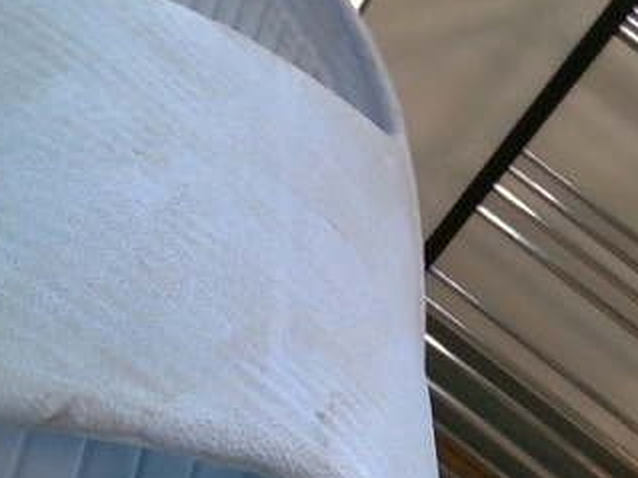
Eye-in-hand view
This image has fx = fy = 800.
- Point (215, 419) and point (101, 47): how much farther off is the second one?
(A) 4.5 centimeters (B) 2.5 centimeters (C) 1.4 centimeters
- (B) 2.5 centimeters
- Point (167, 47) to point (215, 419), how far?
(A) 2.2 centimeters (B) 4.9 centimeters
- (B) 4.9 centimeters
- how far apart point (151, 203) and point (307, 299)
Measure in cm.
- 1.9 centimeters
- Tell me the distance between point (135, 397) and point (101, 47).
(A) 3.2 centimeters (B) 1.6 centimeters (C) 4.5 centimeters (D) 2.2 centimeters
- (C) 4.5 centimeters
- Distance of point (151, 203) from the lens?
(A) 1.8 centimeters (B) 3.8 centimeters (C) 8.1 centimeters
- (C) 8.1 centimeters
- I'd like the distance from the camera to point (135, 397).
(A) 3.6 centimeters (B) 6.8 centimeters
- (B) 6.8 centimeters
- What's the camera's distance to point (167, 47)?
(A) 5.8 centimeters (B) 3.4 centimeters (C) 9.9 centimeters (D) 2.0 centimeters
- (C) 9.9 centimeters
